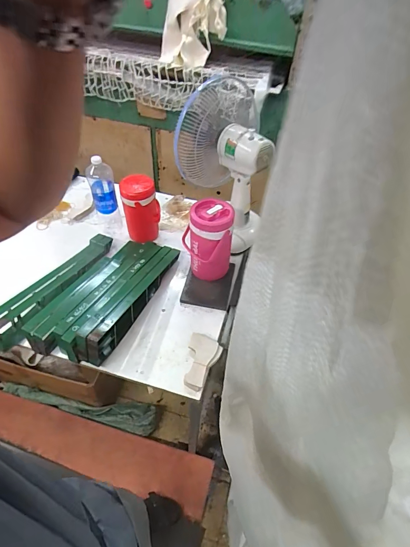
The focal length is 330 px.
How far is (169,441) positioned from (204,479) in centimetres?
25.4

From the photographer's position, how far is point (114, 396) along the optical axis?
1621 millimetres

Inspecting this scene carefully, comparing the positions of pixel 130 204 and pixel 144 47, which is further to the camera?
pixel 144 47

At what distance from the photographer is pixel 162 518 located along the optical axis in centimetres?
116.7

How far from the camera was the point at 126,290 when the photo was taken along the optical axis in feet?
3.331

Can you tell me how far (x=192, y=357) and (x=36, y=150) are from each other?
2.608ft

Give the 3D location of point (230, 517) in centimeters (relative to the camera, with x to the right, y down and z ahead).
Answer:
(9.5, 91.2, 123.2)

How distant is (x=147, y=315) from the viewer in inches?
41.54

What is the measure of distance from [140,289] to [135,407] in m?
0.726

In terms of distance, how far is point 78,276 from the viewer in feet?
3.492

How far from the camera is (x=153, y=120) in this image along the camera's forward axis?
7.657 ft

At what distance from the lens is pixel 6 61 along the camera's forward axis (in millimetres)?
140

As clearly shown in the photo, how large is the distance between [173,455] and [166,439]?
0.167 m

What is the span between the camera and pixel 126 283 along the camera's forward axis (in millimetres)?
1031

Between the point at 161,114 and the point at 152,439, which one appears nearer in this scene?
the point at 152,439

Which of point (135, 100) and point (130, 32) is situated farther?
point (135, 100)

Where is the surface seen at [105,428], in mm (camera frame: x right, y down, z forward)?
(-428, 669, 1423)

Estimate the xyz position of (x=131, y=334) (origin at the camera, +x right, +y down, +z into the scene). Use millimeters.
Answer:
(-223, 185, 1002)

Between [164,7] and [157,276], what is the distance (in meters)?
2.142

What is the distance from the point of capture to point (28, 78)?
153 millimetres

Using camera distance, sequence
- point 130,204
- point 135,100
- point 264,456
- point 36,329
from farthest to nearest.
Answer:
point 135,100 > point 130,204 > point 36,329 > point 264,456

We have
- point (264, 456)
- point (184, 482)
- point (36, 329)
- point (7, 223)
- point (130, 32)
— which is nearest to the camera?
point (7, 223)

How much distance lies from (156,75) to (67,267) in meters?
1.424
